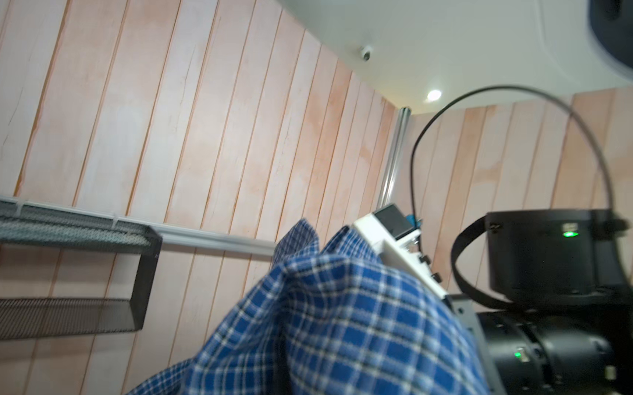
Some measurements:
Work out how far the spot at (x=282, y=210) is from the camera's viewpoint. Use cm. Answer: Looks like 65.3 centimetres.
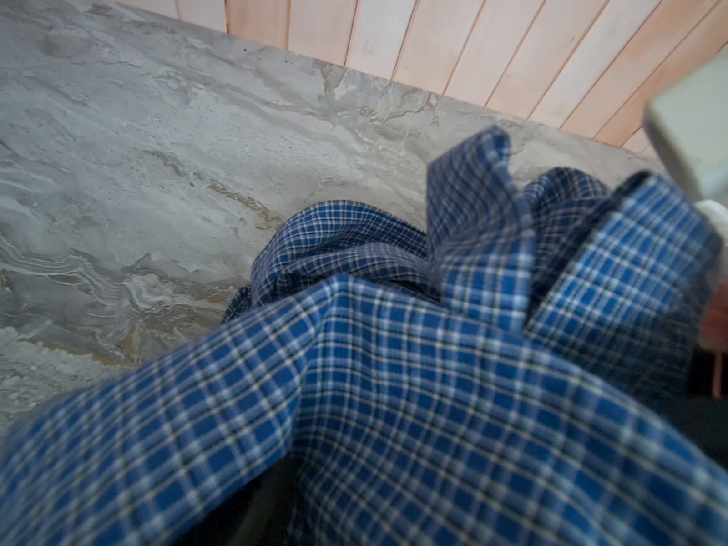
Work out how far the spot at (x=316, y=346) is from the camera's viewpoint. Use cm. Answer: Looks like 7.7 centimetres.
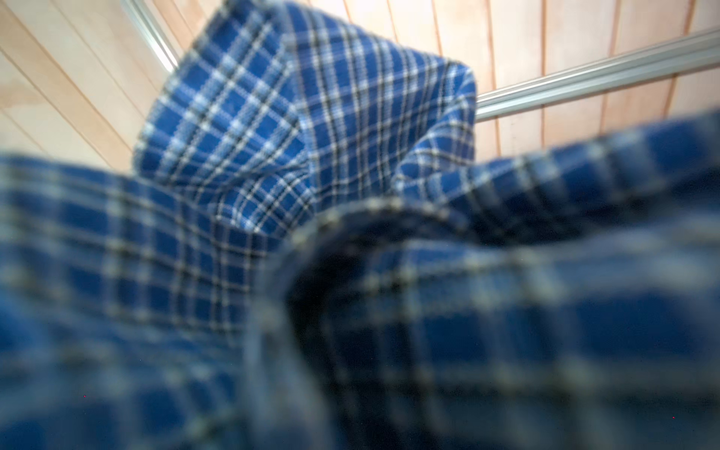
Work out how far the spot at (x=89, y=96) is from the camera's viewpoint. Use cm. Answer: Looks like 58.0 centimetres.
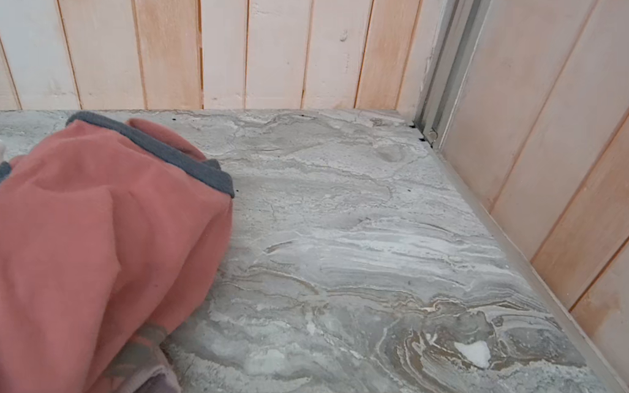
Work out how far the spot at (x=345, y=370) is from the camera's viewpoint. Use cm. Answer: Looks like 23.6 centimetres.
